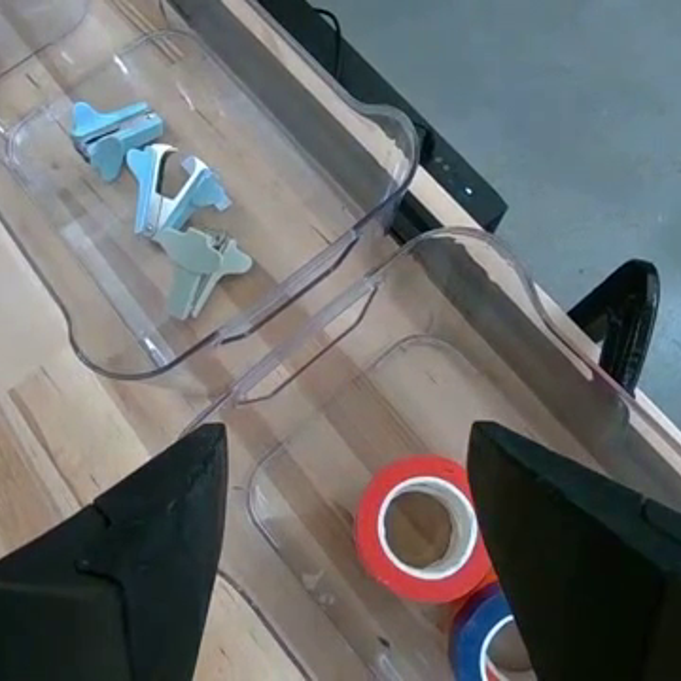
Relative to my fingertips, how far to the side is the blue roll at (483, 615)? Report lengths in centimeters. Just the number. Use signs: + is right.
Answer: 6.5
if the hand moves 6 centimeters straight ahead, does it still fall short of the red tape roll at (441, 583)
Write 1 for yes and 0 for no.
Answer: 1
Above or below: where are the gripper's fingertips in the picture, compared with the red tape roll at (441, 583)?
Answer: above
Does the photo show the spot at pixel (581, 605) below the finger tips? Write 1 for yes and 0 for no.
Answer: 1
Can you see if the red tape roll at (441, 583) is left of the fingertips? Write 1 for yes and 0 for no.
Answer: 0
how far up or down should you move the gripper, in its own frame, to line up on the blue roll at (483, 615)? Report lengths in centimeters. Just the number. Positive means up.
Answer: -13.7
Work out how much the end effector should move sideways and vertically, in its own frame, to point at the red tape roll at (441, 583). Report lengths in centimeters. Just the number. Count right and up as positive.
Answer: 4.9, -12.8
